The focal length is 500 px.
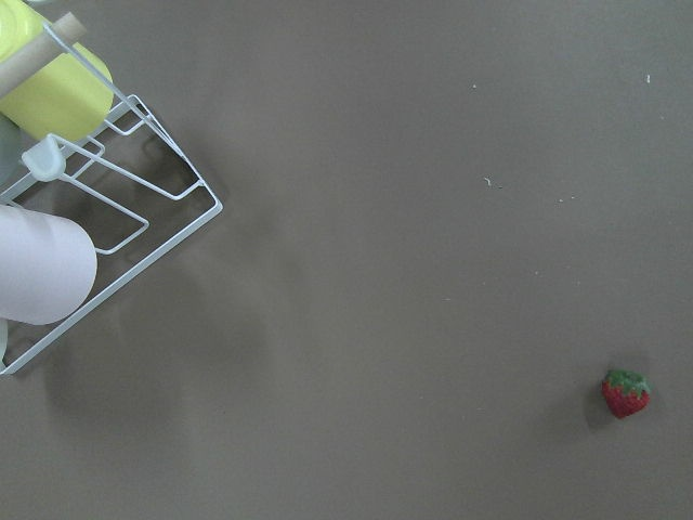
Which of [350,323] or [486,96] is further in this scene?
[486,96]

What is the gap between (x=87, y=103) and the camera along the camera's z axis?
1.138 ft

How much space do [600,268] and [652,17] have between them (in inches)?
9.07

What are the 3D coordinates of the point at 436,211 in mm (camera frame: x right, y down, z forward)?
(75, -43, 419)

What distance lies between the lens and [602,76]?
43.1 centimetres

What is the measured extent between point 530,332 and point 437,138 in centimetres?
17.7

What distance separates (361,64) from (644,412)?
0.366m

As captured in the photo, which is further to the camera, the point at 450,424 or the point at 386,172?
the point at 386,172

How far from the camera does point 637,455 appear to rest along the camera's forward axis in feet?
1.234

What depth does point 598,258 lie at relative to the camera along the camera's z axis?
0.404 metres

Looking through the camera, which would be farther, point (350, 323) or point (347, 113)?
point (347, 113)

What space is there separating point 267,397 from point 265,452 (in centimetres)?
4.2

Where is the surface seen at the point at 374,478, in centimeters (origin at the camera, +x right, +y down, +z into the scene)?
(2.1, 16.5, 38.5)

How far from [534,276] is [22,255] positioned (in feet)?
1.171

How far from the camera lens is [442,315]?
40.3cm

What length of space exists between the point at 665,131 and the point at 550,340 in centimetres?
20.2

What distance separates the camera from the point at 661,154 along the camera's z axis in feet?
1.363

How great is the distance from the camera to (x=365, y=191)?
1.398ft

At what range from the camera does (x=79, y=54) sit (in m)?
0.292

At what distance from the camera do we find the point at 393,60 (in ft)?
1.463

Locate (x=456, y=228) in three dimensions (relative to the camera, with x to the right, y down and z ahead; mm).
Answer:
(90, -29, 415)
